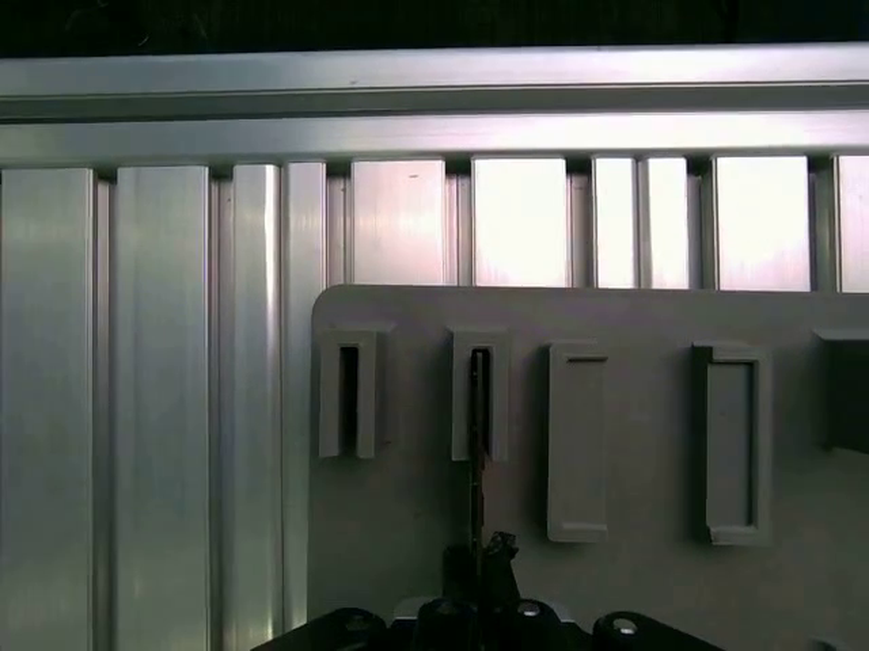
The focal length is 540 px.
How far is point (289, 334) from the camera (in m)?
0.176
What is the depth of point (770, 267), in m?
0.173
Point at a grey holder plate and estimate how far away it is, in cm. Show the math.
Location: (671, 482)
Edge pixels: (588, 623), (593, 291)
Size in pixels = √((593 − 588)² + (623 − 291)²) = 332 px
Actual size ≈ 10.4 cm
Distance from the camera = focal length × actual size ÷ size in pixels = 540 × 10.4 ÷ 332 = 16.9 cm
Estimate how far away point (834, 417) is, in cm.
16.1
